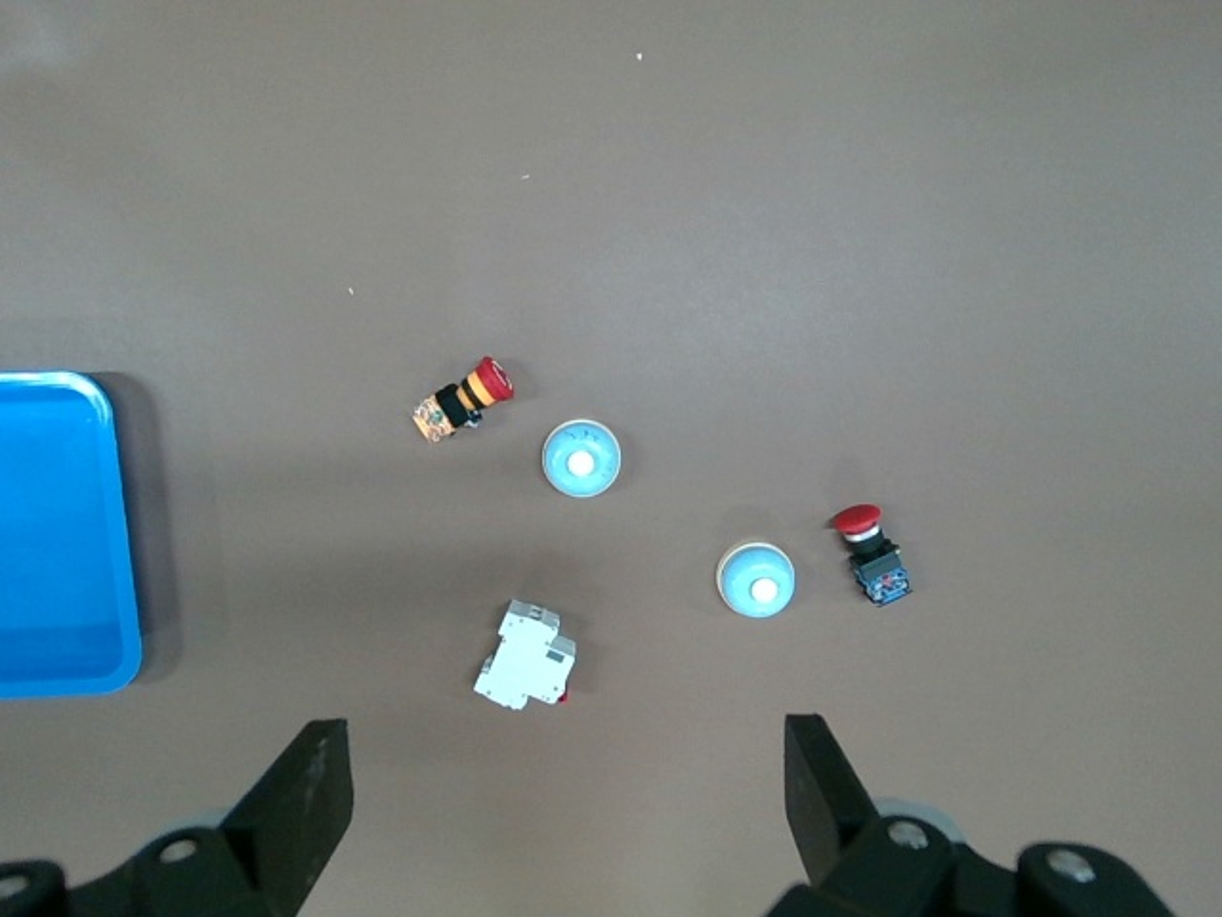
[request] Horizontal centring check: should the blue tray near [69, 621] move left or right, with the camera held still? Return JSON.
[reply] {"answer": "right"}
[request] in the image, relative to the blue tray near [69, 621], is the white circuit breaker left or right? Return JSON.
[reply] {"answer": "right"}
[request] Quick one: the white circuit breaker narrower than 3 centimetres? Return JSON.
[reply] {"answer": false}
